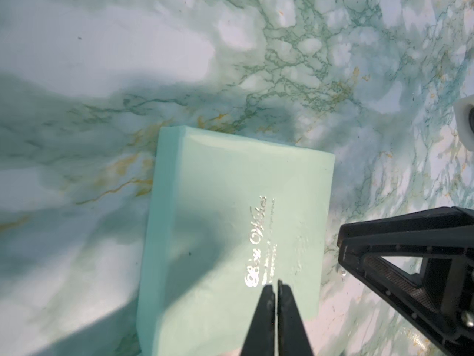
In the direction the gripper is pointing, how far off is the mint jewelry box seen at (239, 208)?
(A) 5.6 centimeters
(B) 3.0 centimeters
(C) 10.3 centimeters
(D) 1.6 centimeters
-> (B) 3.0 centimeters
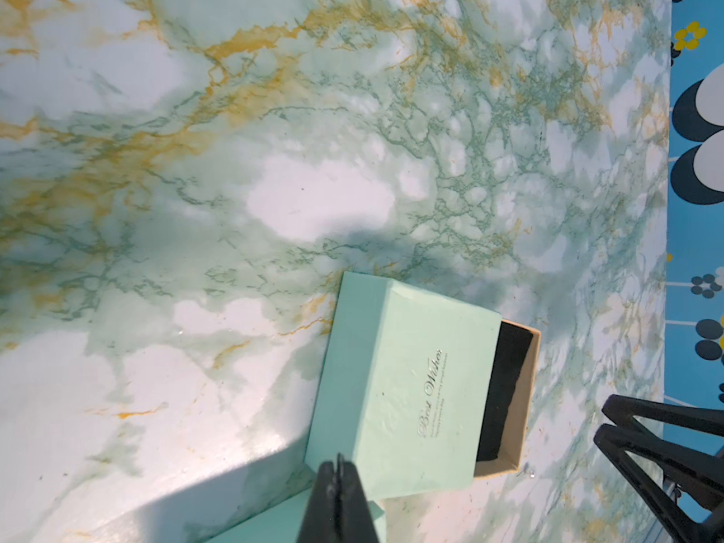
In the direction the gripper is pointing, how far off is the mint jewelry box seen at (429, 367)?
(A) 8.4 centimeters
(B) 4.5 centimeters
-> (A) 8.4 centimeters
